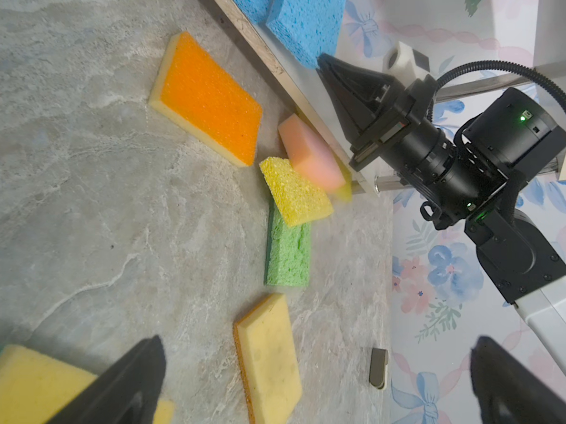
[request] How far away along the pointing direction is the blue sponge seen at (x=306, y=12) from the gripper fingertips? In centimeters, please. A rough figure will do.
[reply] 27
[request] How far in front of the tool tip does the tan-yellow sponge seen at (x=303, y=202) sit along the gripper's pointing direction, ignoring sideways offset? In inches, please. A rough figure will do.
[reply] 10
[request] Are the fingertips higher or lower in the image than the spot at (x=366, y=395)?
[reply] Higher
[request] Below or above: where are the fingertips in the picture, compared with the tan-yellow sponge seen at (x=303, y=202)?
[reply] Below
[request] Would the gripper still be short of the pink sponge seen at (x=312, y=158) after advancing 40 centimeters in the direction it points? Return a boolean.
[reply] False
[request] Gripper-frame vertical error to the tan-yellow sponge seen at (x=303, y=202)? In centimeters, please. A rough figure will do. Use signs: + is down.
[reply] 11
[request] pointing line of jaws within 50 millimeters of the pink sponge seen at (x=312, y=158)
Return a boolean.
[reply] False
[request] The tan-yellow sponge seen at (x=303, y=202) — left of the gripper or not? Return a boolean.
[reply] True
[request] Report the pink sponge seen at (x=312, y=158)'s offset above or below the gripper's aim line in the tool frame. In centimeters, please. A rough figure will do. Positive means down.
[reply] 8
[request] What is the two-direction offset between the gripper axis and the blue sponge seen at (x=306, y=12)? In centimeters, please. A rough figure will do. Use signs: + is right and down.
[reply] [-1, -8]
